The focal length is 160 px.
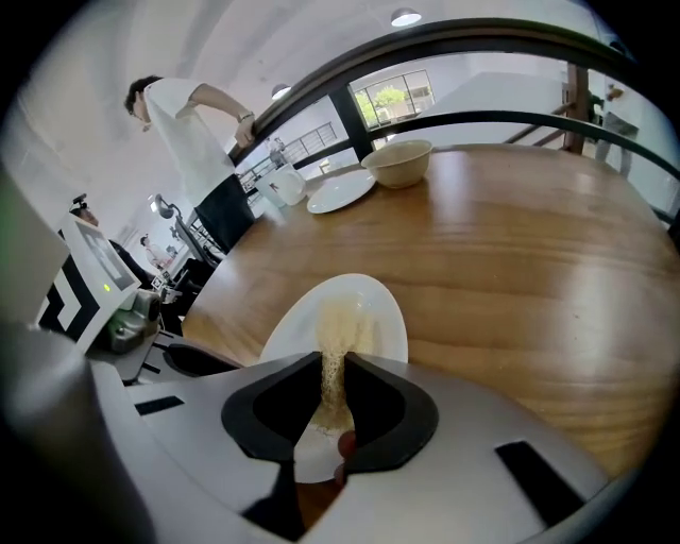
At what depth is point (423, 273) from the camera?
133mm

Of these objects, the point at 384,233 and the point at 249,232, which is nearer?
the point at 384,233

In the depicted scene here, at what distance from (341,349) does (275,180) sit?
0.38m

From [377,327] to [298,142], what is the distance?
4.53 metres

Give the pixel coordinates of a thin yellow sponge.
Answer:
(338, 334)

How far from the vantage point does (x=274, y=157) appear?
3.18 meters

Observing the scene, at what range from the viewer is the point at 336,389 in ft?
0.32

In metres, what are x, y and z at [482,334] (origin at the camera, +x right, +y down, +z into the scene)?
(0.100, 0.043, 0.085)

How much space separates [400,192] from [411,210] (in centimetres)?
5.4

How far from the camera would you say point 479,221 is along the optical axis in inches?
5.21

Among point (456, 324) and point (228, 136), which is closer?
point (456, 324)

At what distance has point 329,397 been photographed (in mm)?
95

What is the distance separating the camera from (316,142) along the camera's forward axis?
3.28 metres

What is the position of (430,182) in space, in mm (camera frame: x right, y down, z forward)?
(139, -134, 204)

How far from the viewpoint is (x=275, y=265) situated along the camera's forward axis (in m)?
0.26

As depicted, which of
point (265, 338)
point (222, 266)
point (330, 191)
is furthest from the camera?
point (222, 266)

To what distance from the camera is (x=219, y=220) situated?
2.098 ft

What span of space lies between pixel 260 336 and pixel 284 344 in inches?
2.35
